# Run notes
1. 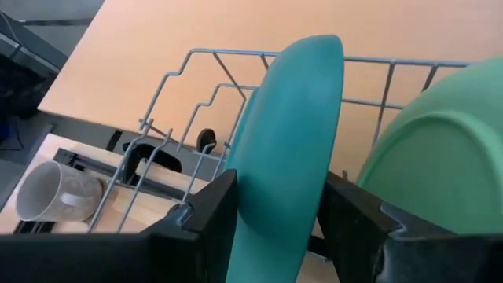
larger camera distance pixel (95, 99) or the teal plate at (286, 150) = pixel (95, 99)
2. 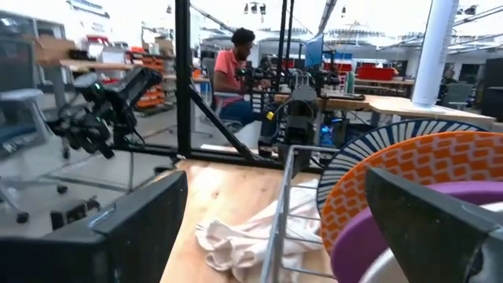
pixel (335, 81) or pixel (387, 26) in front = pixel (335, 81)
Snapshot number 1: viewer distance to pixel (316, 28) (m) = 0.481
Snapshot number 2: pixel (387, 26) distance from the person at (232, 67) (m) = 3.340
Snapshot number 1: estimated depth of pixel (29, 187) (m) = 0.452
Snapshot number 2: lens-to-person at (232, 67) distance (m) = 2.693
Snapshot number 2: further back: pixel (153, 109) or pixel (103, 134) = pixel (153, 109)
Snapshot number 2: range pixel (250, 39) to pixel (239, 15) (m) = 2.170
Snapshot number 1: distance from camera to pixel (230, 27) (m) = 0.570
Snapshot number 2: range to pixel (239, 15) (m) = 4.504
